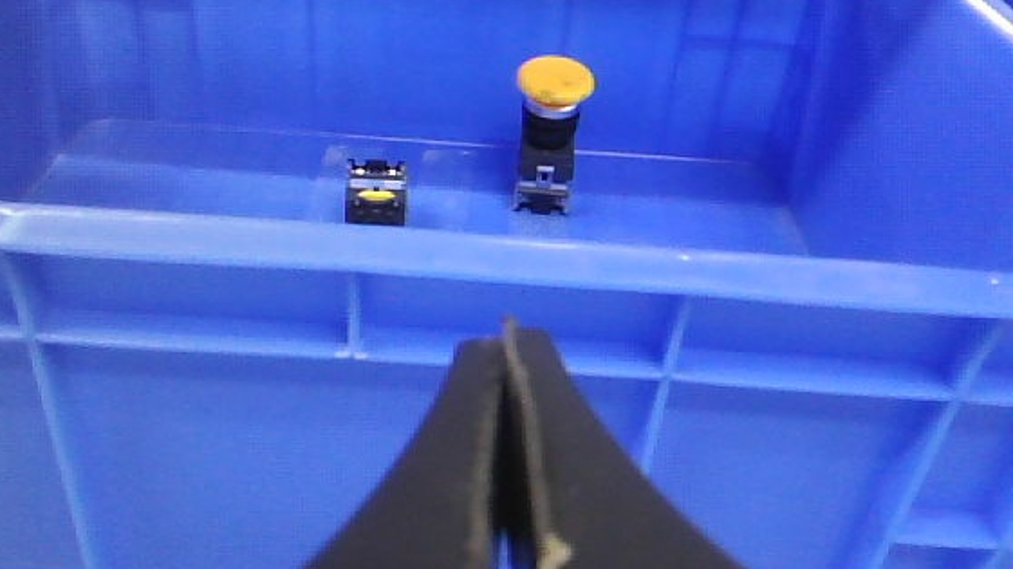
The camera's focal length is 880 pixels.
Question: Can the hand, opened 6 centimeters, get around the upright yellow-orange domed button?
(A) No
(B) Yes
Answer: (B) Yes

